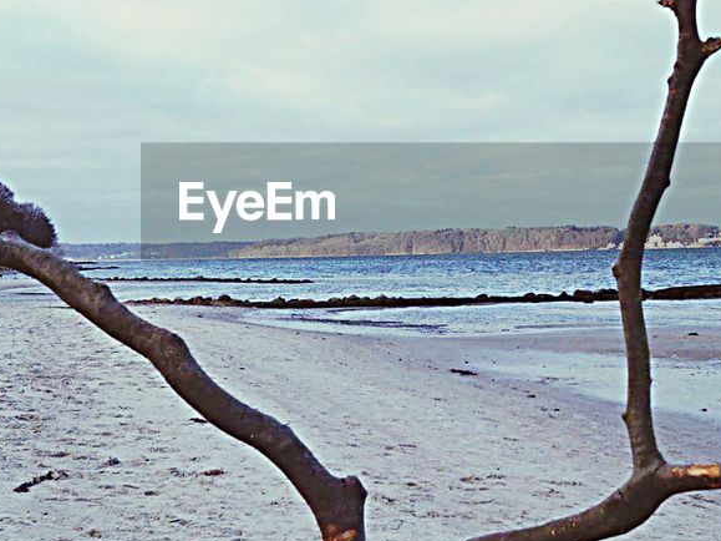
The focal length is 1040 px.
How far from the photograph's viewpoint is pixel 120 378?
10.9 meters

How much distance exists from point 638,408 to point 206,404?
1141 millimetres

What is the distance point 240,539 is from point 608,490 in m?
3.07

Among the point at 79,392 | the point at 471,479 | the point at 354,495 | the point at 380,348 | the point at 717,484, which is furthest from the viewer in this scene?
the point at 380,348

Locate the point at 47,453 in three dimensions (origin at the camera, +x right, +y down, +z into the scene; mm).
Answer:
(-2069, 1201, 7054)

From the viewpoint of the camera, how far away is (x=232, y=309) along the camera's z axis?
1466 inches

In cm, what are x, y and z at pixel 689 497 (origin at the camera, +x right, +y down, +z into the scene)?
(225, 155, 722)

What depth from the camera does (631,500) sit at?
2.60 meters

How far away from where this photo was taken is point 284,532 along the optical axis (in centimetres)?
549

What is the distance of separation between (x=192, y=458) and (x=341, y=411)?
3307 mm

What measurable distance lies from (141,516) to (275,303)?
38.3m

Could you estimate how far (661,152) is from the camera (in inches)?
95.0

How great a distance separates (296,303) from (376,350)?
2458cm

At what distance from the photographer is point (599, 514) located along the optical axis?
2.69 metres

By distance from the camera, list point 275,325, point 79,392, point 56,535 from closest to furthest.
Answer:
point 56,535, point 79,392, point 275,325

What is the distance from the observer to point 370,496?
253 inches

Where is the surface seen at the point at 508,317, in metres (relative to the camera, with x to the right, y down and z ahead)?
(4.70, 1.46, 33.12)

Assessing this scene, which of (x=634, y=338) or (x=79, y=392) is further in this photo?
(x=79, y=392)

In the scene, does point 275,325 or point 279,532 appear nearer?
point 279,532

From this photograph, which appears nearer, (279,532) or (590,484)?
(279,532)

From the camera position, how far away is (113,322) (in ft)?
9.33

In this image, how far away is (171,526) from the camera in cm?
547

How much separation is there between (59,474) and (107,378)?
450 centimetres
